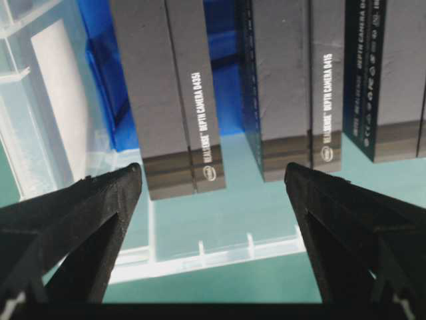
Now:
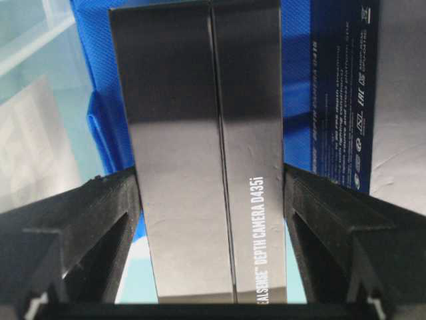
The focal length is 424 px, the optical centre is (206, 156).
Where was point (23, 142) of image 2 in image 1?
[56, 51]
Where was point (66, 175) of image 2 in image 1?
[77, 82]
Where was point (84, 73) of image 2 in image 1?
[82, 26]
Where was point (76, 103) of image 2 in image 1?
[79, 42]
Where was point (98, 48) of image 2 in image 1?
[90, 10]
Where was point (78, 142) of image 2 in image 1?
[82, 66]
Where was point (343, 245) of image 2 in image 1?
on the gripper
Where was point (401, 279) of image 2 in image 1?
on the gripper
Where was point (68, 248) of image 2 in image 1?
on the gripper
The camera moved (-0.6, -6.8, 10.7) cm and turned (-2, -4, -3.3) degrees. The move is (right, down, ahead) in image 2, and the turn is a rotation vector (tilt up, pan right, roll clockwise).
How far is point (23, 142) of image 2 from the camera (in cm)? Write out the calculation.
Same point in image 1: (56, 51)
Lens distortion: small
With the camera's turn undone = (56, 51) rotated by (2, 4, 3.3) degrees = (94, 30)
Parallax in y = 30 - 142 = -112 px
Pixels from centre = 30 - 156 = -126 px
Depth = (focal length * move down - pixels from centre * move ahead) / parallax = (424 * (-6.8) - (-126) * 10.7) / (-112) = (-2883.2 - (-1348.2)) / (-112) = -1535 / (-112) = 13.7 cm
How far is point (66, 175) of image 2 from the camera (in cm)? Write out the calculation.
Same point in image 1: (77, 82)
Lens distortion: small
With the camera's turn undone = (77, 82) rotated by (2, 4, 3.3) degrees = (113, 62)
Parallax in y = 62 - 175 = -113 px
Pixels from centre = 62 - 156 = -94 px
Depth = (focal length * move down - pixels from centre * move ahead) / parallax = (424 * (-6.8) - (-94) * 10.7) / (-113) = (-2883.2 - (-1005.8)) / (-113) = -1877.4 / (-113) = 16.6 cm
